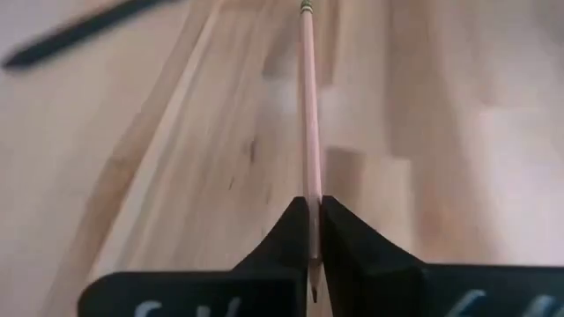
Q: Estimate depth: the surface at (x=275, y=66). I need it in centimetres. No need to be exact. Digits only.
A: 15
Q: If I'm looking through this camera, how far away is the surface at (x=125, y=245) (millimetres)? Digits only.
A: 107
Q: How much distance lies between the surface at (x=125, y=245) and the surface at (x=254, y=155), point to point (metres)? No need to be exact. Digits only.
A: 0.06
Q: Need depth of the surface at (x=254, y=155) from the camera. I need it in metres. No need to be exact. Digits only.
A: 0.13
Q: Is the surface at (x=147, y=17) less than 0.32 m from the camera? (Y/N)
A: Y.
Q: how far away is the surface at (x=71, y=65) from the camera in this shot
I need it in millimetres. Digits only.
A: 145
